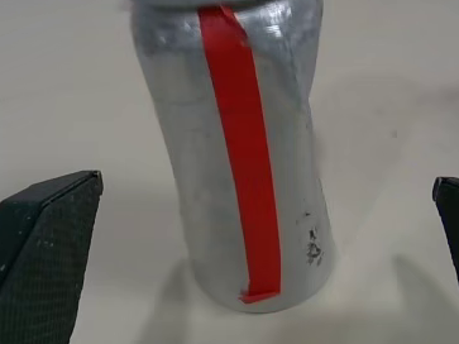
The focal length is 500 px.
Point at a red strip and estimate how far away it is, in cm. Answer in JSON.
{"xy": [230, 62], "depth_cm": 11.0}
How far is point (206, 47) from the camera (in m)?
0.11
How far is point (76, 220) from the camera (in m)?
0.09
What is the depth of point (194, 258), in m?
0.16
